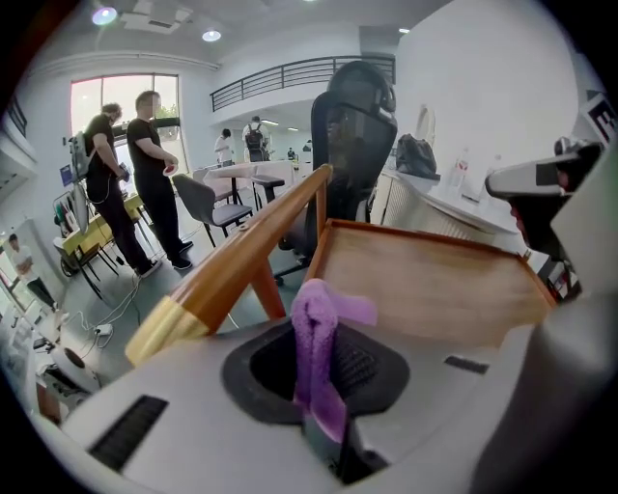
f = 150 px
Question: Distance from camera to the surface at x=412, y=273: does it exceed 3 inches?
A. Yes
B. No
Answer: A.

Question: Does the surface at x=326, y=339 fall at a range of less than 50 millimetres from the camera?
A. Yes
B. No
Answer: B.

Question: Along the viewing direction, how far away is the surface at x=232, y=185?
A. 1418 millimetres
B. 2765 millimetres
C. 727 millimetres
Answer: A.

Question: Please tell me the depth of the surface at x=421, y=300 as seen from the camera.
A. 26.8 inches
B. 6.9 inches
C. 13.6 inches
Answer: B.

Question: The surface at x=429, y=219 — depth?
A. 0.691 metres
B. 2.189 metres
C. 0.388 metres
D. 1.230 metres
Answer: C.

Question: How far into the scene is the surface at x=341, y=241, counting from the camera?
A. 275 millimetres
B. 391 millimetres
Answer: A.

